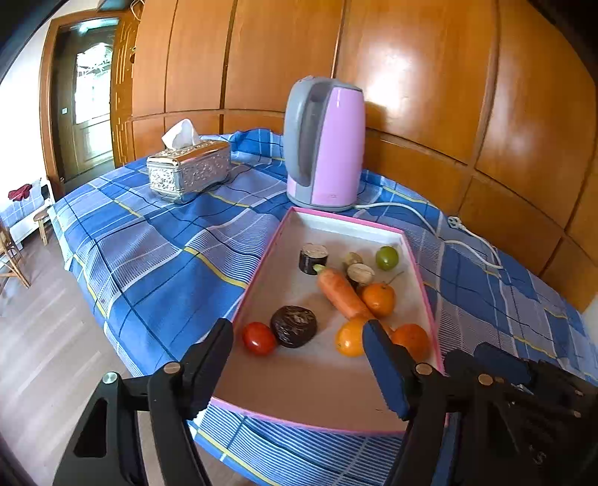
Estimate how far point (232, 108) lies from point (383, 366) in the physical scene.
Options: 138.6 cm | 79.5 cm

79.5 cm

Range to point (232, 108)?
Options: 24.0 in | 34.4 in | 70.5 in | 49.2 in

24.0 in

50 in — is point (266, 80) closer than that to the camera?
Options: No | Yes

Yes

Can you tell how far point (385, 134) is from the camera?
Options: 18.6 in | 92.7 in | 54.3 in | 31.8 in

18.6 in

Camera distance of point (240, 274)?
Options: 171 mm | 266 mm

266 mm

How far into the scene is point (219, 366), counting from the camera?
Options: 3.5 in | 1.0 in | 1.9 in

3.5 in

